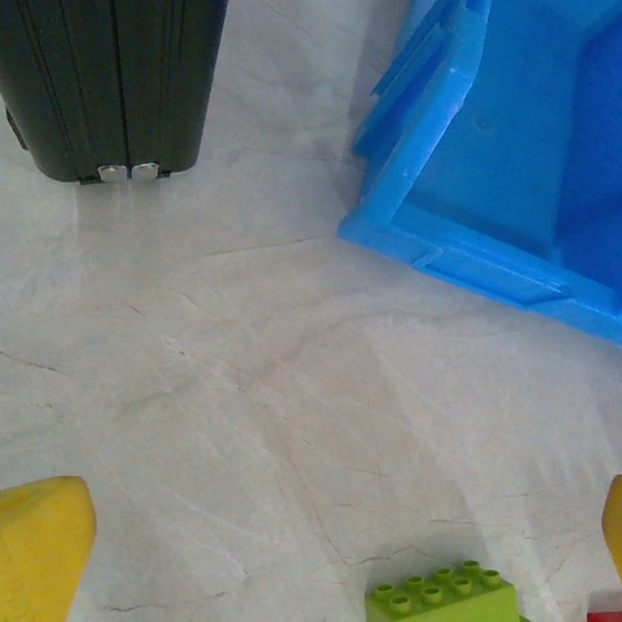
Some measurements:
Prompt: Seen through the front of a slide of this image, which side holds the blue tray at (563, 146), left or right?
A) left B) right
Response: B

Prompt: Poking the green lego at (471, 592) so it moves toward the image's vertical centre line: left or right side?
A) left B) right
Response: B

